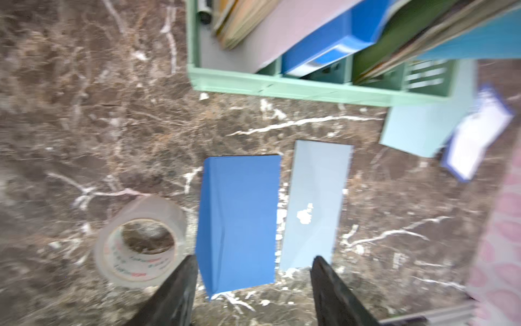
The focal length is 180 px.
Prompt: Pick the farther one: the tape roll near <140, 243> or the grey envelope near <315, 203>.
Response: the grey envelope

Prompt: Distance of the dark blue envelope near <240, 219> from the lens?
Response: Looks like 29.2 cm.

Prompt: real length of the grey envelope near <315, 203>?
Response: Roughly 22.0 cm at its longest.

